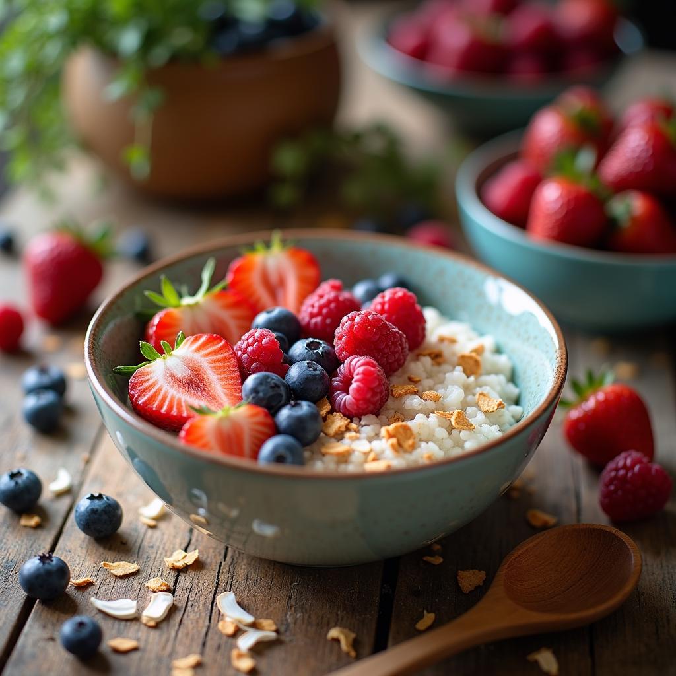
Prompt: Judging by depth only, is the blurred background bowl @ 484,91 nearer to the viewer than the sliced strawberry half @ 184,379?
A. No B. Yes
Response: A. No

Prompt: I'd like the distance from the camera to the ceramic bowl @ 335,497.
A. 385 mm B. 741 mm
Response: A. 385 mm

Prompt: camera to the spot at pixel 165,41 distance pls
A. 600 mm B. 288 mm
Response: A. 600 mm

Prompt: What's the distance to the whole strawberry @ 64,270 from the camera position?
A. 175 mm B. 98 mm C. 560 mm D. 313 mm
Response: C. 560 mm

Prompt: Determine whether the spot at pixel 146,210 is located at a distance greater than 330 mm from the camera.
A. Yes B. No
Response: A. Yes

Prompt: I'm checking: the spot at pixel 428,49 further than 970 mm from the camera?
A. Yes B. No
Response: B. No

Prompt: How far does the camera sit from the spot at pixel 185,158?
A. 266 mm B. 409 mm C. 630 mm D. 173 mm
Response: C. 630 mm

